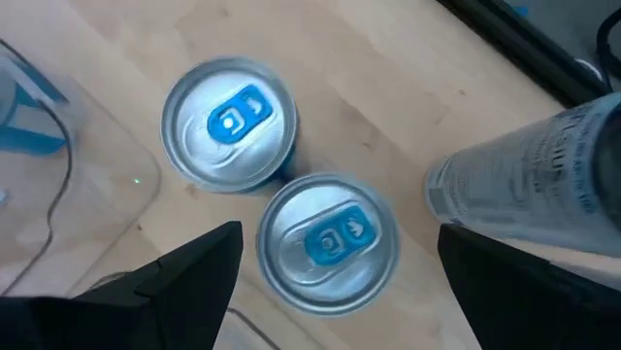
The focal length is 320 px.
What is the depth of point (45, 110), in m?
0.21
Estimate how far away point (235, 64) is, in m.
0.12
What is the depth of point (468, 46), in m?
0.25
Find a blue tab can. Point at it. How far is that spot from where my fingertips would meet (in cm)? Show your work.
Where the fingertips would meet: at (342, 230), depth ≈ 10.9 cm
Blue tab can: at (229, 116), depth ≈ 11.7 cm
Ahead = object depth − fingertip depth = 11.7 − 10.9 = 0.8 cm
Right of the fingertips ≈ -4.1 cm
Down from the fingertips ≈ -4.1 cm
Total distance = √(ahead² + right² + down²) = √(0.8² + (-4.1)² + (-4.1)²) = 5.9 cm
